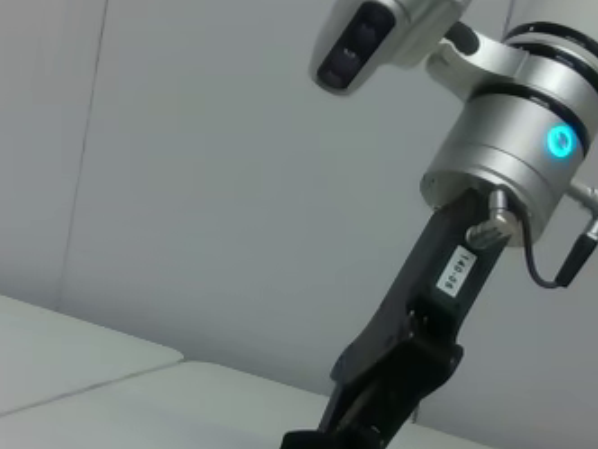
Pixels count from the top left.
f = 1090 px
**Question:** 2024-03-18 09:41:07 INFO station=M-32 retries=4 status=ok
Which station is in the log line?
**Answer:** The station is M-32.

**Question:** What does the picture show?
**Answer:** A silver robot arm with a glowing blue ring light and a black gripper is seen against a plain pale background.

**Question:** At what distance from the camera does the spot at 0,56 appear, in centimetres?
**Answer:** 105.0 centimetres

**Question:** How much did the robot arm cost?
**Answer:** The photo can't show what the robot arm cost.

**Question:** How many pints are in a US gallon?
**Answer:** There are 8 pints in a US gallon.

